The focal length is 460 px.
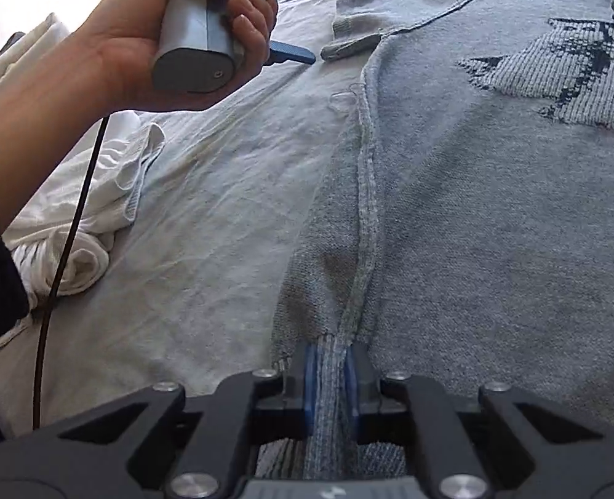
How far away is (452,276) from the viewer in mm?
171

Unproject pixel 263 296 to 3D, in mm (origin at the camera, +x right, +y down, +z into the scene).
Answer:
(-20, 22, 211)

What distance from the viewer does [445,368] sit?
0.15 m

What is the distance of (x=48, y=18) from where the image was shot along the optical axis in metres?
0.35

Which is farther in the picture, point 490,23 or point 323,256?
point 490,23

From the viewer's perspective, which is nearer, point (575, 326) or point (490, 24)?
point (575, 326)

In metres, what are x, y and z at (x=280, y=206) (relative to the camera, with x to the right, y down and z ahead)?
(-0.015, -0.024, 0.252)

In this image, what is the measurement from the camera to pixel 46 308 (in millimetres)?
277

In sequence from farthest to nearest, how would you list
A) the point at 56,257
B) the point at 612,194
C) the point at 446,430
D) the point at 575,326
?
the point at 56,257
the point at 612,194
the point at 575,326
the point at 446,430

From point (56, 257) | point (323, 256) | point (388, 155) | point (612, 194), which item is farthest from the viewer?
point (56, 257)

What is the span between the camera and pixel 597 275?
0.14 metres

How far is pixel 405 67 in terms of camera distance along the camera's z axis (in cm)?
30.2

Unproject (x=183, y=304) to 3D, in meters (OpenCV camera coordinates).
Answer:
(-0.064, 0.029, 0.231)

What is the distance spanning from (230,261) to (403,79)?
168 mm

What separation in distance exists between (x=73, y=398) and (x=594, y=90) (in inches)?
12.82

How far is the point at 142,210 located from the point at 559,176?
27.9 centimetres

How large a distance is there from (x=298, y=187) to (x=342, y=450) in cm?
16.0

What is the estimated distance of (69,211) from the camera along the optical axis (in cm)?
32.0

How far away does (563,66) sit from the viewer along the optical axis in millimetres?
220

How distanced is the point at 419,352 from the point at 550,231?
0.232 ft

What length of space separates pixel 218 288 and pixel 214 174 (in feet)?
0.37

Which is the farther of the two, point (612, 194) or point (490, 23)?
point (490, 23)

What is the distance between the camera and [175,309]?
0.23m
